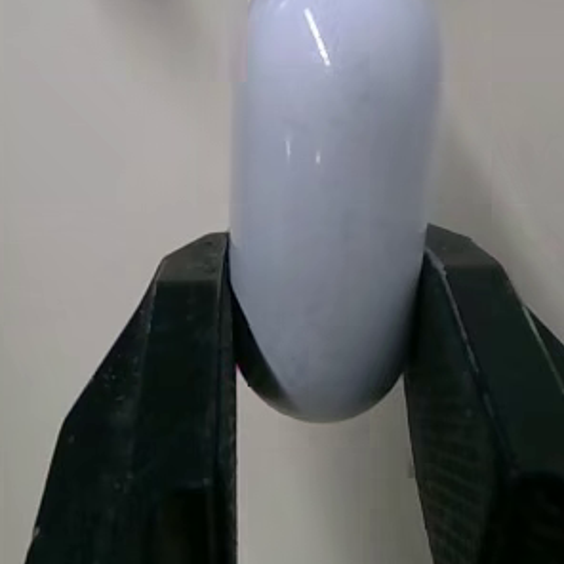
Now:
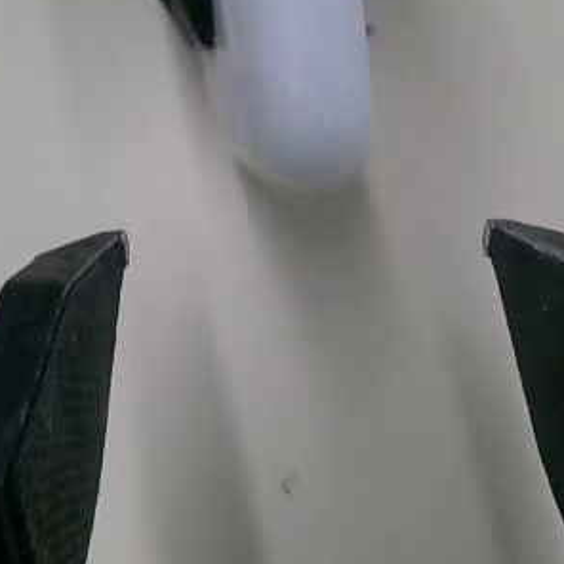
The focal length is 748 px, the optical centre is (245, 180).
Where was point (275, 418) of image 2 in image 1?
hidden
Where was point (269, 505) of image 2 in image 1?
hidden
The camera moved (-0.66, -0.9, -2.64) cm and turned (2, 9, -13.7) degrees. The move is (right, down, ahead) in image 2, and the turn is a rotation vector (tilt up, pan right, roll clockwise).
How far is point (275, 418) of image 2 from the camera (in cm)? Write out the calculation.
In image 1: hidden, so can't triangulate
Estimated depth ≈ 16.8 cm
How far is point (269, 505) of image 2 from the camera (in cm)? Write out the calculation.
In image 1: hidden, so can't triangulate
Estimated depth ≈ 16.3 cm
